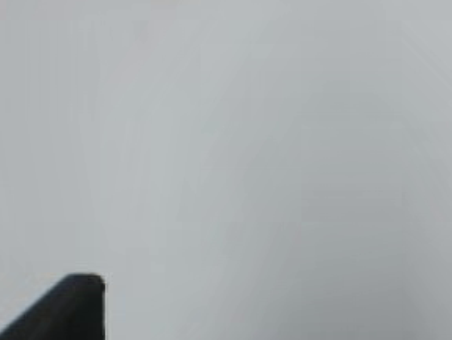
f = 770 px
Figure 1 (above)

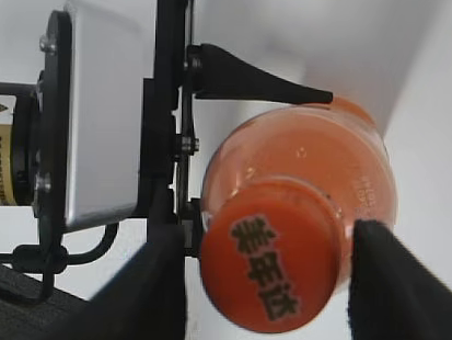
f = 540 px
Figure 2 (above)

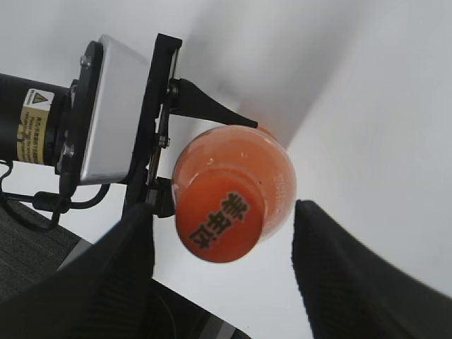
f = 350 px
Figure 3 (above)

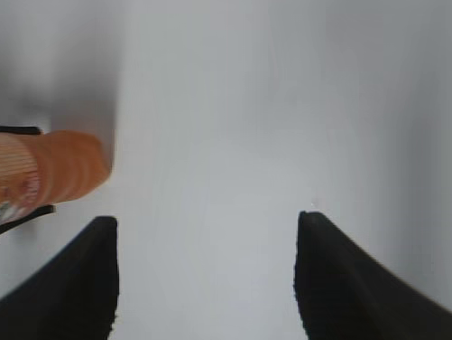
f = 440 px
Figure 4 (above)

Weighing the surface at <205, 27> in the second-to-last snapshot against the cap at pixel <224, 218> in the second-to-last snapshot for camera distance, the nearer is the cap at pixel <224, 218> in the second-to-last snapshot.
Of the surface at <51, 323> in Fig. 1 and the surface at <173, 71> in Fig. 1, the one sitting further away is the surface at <173, 71> in Fig. 1.
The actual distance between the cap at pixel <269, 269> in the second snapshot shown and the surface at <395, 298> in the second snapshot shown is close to 30 mm.
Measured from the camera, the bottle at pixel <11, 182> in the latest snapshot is 260 mm away.
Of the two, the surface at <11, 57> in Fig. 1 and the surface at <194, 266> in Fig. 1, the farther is the surface at <11, 57> in Fig. 1.
